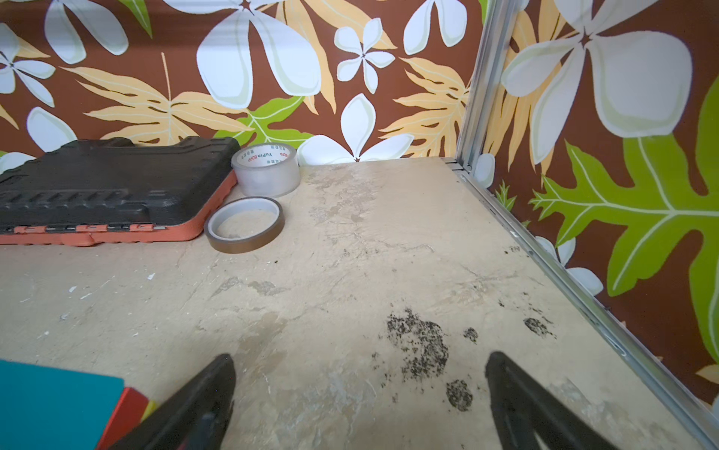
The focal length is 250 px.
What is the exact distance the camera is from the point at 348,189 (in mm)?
398

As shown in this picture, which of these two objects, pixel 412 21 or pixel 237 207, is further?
pixel 412 21

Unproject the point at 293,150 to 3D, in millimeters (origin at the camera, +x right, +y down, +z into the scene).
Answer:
(-102, -106, 396)

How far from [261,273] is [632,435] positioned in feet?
1.01

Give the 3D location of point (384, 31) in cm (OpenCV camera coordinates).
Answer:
(4.1, -28.1, 39.6)

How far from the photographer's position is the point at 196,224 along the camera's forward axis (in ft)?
0.98

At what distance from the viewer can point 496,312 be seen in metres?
0.23

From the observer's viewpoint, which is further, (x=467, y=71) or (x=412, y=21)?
(x=467, y=71)

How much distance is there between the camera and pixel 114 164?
1.095 ft

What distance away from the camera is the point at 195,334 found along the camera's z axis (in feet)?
0.71

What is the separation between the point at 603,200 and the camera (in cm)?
28.0

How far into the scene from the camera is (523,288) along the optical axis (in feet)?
0.82

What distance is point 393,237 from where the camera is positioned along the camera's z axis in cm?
30.9

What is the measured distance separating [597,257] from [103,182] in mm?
583

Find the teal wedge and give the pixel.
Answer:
[50, 405]

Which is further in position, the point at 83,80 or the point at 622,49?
the point at 83,80

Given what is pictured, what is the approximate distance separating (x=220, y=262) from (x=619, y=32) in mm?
464

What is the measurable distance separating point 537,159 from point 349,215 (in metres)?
0.28
